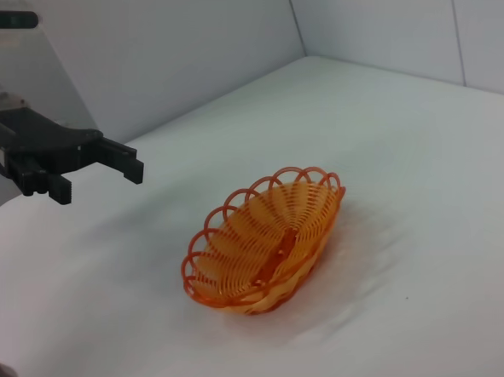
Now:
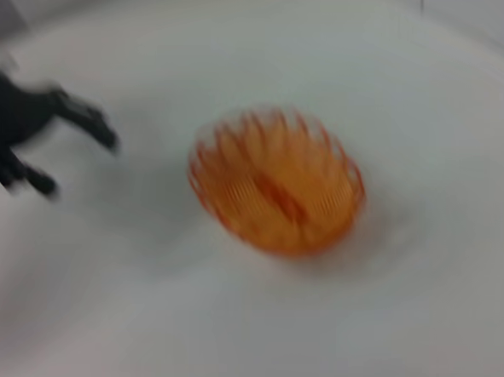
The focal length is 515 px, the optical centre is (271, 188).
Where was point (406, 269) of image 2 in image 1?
[486, 313]
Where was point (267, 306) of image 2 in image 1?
[329, 360]
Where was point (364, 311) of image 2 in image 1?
[441, 358]
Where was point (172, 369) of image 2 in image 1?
out of view
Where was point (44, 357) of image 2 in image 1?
out of view
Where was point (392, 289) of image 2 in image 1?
[473, 334]
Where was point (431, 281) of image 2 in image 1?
out of view
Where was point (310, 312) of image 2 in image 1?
[379, 363]
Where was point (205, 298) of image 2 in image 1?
[263, 357]
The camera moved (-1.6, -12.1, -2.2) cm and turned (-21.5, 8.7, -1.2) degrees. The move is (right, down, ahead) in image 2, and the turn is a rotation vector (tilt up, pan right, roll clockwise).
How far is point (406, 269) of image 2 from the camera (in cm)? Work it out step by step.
In image 1: (486, 313)
Lens distortion: small
Without the rotation = (486, 313) rotated by (21.5, -8.7, 1.2) degrees = (395, 119)
Disparity in y = 119 - 269 = -150 px
Pixels from centre = 119 - 188 = -69 px
Depth = (focal length · move down - pixels from centre · move ahead) / disparity = (515 · (-12.1) - (-69) · (-2.2)) / (-150) = (-6231.5 - 151.8) / (-150) = -6383.3 / (-150) = 42.6 cm
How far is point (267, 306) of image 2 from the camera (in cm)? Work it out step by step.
In image 1: (329, 360)
Lens distortion: small
Without the rotation = (329, 360) rotated by (21.5, -8.7, 1.2) degrees = (247, 160)
Disparity in y = 160 - 306 = -146 px
Pixels from centre = 160 - 188 = -28 px
Depth = (focal length · move down - pixels from centre · move ahead) / disparity = (515 · (-12.1) - (-28) · (-2.2)) / (-146) = (-6231.5 - 61.6) / (-146) = -6293.1 / (-146) = 43.1 cm
